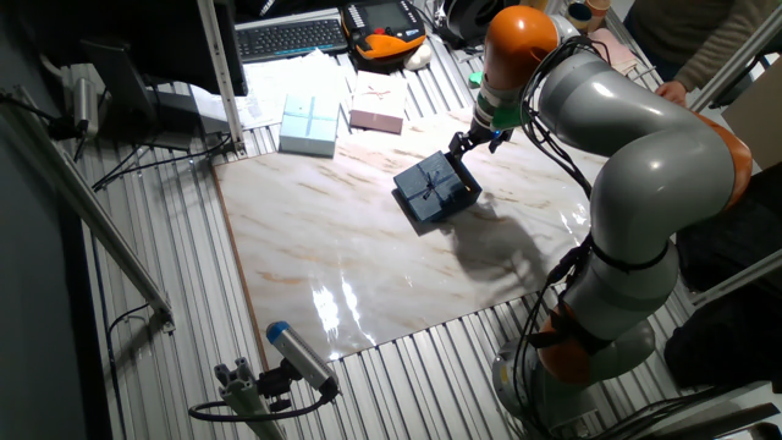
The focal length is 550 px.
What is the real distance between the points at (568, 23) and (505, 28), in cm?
13.5
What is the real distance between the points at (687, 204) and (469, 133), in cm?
60.0
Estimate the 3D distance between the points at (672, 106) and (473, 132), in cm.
49.0
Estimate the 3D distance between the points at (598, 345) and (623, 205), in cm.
30.0
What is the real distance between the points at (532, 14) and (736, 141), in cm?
39.6
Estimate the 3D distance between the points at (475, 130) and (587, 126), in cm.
40.4
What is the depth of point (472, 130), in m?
1.23
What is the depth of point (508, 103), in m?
1.09
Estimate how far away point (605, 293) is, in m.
0.87
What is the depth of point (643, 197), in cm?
70.0
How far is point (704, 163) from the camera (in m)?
0.70
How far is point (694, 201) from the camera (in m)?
0.70
